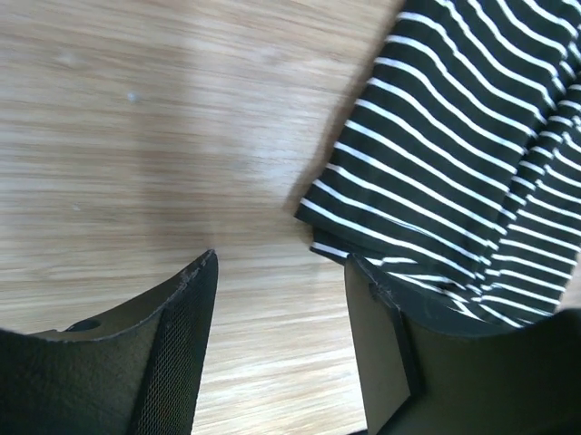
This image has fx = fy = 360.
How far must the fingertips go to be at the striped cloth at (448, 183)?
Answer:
~9.9 cm
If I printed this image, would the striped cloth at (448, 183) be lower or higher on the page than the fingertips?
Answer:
higher
